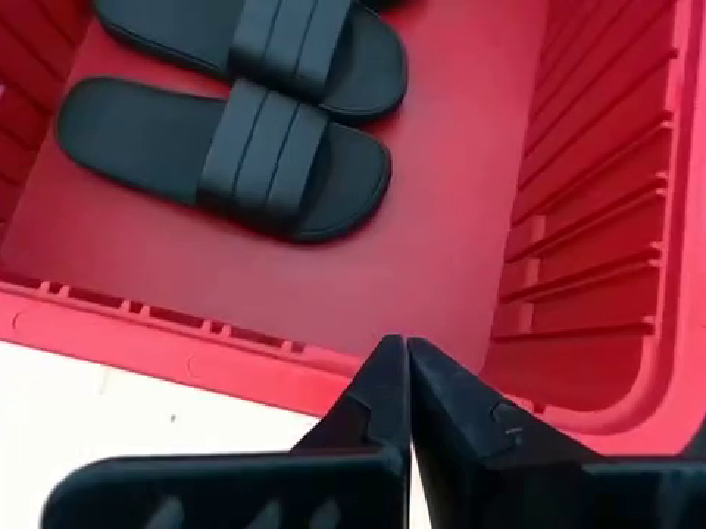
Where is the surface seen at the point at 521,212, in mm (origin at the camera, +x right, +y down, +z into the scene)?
(132, -41, 372)

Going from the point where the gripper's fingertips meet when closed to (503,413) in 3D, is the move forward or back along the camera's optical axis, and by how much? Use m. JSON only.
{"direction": "back", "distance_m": 0.041}

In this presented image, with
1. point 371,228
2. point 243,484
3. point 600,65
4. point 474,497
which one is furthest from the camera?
point 371,228

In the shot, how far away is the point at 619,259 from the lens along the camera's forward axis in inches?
8.70

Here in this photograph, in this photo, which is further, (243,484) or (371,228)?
(371,228)

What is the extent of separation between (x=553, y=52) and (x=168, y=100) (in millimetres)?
313

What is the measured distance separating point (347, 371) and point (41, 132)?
35.2cm

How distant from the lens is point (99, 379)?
0.36m

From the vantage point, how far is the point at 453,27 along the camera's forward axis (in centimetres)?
42.3

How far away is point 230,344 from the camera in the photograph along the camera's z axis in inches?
6.82

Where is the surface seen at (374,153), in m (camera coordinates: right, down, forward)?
(0.017, -0.086, 0.372)

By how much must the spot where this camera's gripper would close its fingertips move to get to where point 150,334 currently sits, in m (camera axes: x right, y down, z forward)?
(-0.085, 0.005, 0.063)

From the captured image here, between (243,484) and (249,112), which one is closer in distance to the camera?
(243,484)

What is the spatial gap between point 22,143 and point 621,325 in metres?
0.42

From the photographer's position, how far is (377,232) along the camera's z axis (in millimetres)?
384

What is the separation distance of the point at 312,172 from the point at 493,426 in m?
0.31

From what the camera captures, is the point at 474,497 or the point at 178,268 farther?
the point at 178,268

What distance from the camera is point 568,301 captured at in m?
0.27

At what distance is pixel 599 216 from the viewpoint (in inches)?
9.81

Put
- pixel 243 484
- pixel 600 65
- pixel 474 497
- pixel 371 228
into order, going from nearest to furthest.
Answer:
pixel 243 484 < pixel 474 497 < pixel 600 65 < pixel 371 228

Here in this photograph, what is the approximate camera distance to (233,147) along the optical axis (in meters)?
0.34

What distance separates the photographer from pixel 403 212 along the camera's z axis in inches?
15.29

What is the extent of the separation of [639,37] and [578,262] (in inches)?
4.95

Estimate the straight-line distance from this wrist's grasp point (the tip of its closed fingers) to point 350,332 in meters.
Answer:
0.26

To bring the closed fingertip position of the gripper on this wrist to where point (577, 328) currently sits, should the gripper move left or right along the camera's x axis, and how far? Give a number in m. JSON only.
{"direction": "right", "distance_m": 0.105}

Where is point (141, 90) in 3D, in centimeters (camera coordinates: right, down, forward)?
(-16.5, -13.7, 37.6)
